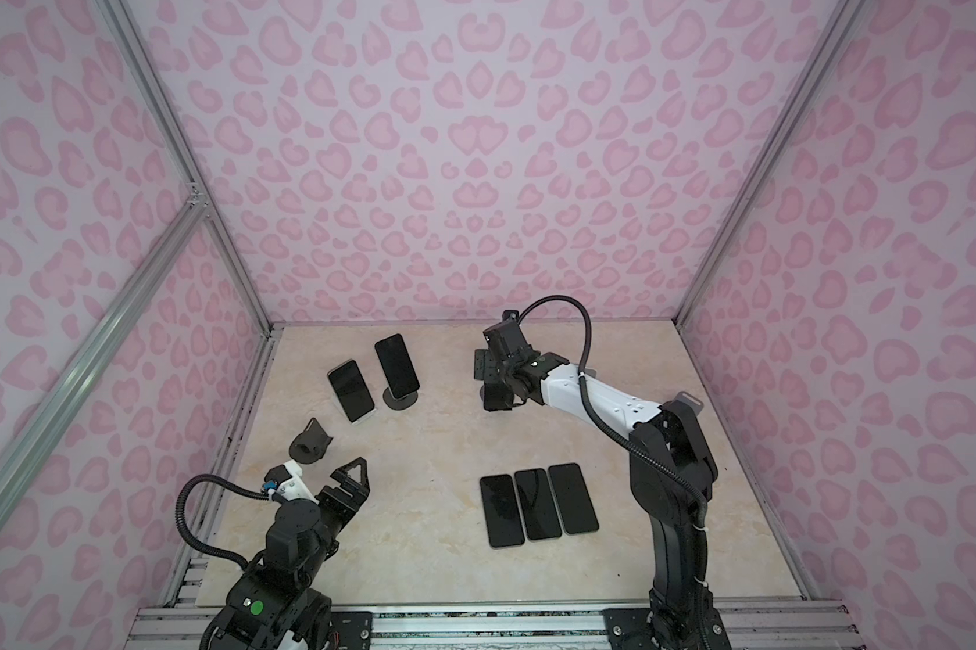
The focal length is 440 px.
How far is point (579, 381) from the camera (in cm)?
63.3
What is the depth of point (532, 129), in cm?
88.2
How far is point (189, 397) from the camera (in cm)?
92.9
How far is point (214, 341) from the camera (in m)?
1.021
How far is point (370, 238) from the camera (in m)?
1.061
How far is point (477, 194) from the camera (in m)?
0.980
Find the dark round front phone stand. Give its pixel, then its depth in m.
(310, 446), 0.922 m
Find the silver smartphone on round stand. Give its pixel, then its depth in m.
(397, 367), 0.987 m
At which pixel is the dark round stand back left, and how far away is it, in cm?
(400, 403), 104.9 cm
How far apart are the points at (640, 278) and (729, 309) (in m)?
0.222
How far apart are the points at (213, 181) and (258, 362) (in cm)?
46.6
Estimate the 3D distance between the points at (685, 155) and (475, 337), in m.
0.632
